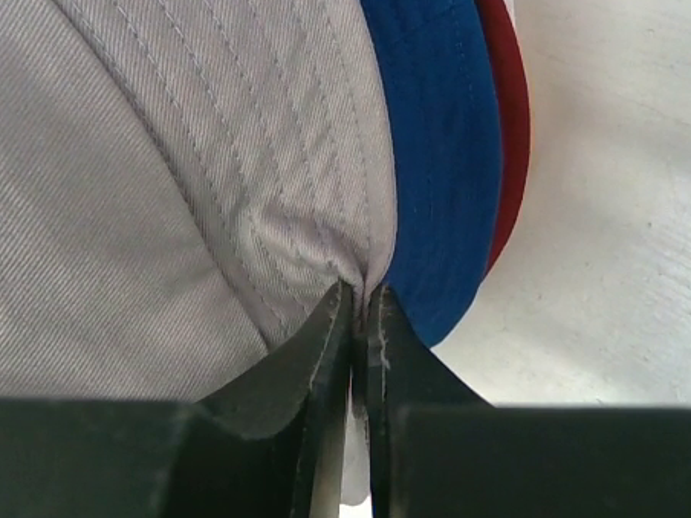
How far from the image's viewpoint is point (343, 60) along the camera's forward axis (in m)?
0.151

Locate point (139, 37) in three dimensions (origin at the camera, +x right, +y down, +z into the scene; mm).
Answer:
(-47, -51, 139)

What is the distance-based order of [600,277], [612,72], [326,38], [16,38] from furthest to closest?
[600,277] → [612,72] → [326,38] → [16,38]

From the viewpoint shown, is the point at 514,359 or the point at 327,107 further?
the point at 514,359

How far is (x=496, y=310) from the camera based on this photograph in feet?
0.912

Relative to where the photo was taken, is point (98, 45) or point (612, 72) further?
point (612, 72)

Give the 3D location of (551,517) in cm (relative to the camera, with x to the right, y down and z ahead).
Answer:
(1.0, 1.3, 2.9)

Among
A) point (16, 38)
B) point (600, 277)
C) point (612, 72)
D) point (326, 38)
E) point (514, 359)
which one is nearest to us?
point (16, 38)

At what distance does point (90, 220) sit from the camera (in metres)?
0.140

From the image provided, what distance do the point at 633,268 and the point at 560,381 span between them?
0.065 m

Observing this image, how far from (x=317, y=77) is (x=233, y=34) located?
0.074 feet

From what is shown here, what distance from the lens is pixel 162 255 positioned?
0.150 meters

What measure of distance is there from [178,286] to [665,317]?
0.180 m

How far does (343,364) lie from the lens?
9.5cm

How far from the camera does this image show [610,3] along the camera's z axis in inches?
8.15

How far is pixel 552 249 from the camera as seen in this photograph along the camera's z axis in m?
0.249

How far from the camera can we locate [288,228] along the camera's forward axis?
0.155 meters

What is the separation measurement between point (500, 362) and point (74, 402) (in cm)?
26.7

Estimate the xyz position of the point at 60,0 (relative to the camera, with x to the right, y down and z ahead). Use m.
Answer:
(-0.062, -0.056, 0.132)

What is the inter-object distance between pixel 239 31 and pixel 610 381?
200 mm

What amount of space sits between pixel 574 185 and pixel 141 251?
0.169 meters

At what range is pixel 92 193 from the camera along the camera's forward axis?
14.0 cm
